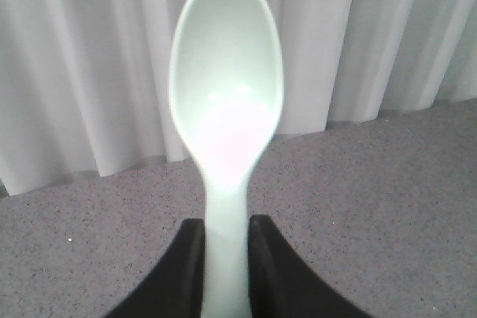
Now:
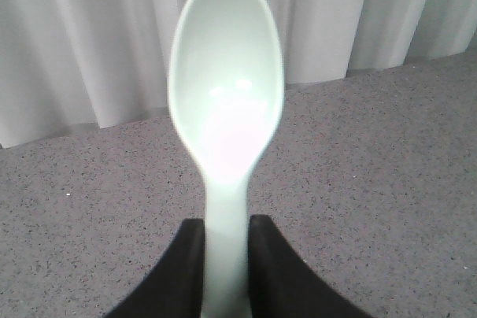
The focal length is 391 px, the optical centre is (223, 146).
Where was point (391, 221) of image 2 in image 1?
[367, 264]
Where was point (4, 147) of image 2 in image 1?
[10, 195]
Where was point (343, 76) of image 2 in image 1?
[323, 129]
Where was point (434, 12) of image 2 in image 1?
[402, 72]
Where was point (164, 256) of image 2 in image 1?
on the gripper
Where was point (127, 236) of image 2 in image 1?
[124, 279]
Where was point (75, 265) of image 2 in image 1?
[75, 307]
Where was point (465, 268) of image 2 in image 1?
[433, 308]
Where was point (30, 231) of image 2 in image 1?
[34, 275]
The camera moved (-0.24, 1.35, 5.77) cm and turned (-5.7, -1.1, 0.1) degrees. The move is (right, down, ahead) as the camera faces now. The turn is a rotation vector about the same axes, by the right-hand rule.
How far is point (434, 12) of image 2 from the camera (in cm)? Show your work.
Match in image 1: (402, 72)
Lens distortion: small
Corrected for the turn = (402, 72) rotated by (5.7, 1.1, -0.1) degrees = (416, 30)
Shift in x = 416 - 434 = -18 px
Pixels from centre = 416 - 223 = 193 px
Depth = (focal length × move right - pixels from centre × move ahead) / shift = (391 × (-0.24) - 193 × 5.77) / (-18) = (-93.84 - 1113.61) / (-18) = -1207.45 / (-18) = 67.1 cm
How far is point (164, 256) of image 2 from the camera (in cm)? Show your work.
Match in image 1: it moves with the camera, so can't triangulate
Estimated depth ≈ 9.3 cm
